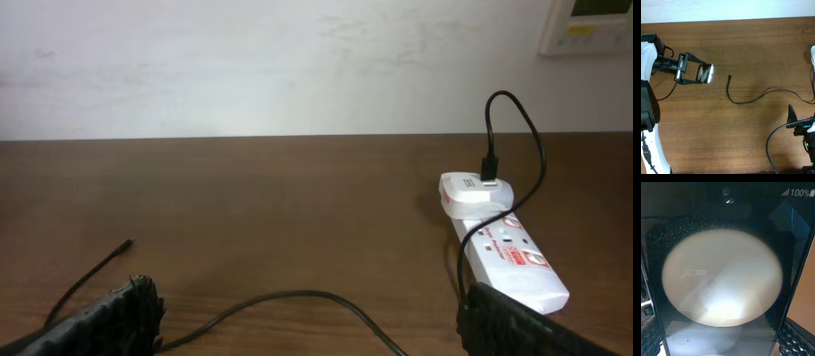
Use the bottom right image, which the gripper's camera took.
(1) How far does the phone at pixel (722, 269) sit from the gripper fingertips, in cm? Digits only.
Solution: 4.3
